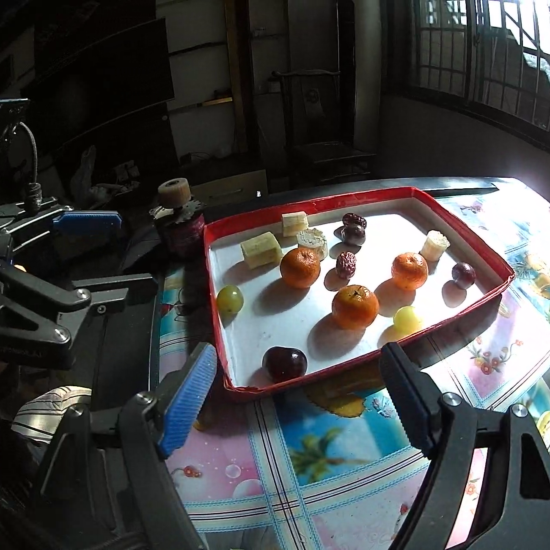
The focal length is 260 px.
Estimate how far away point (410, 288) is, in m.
0.223
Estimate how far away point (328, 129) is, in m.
1.580
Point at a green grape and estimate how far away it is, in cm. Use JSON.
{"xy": [230, 298], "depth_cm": 21.4}
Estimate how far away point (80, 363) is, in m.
0.179
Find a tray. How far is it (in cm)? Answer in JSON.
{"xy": [277, 314], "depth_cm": 22.2}
